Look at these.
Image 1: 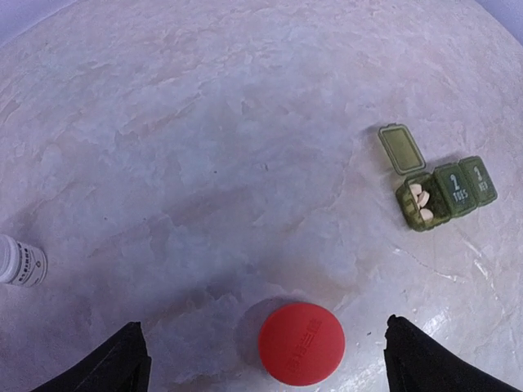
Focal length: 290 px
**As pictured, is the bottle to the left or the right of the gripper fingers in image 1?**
left

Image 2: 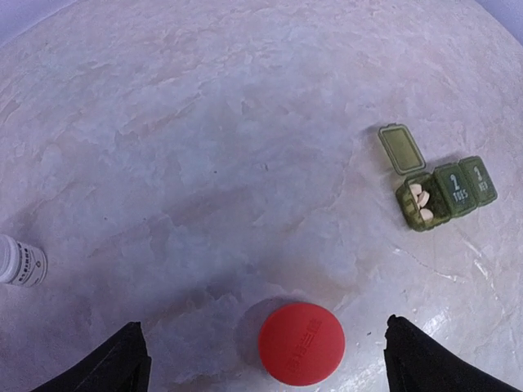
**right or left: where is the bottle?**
left

